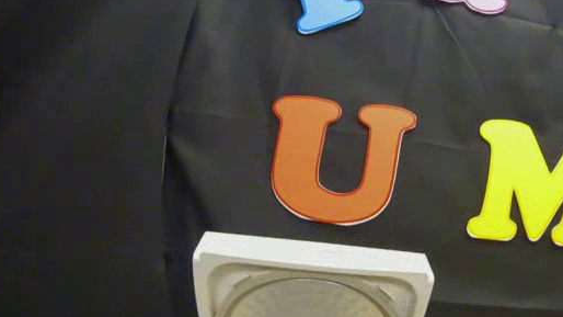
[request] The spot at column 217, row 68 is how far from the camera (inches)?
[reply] 32.7
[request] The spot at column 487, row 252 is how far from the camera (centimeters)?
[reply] 62.4
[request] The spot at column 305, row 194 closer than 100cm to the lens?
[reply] Yes
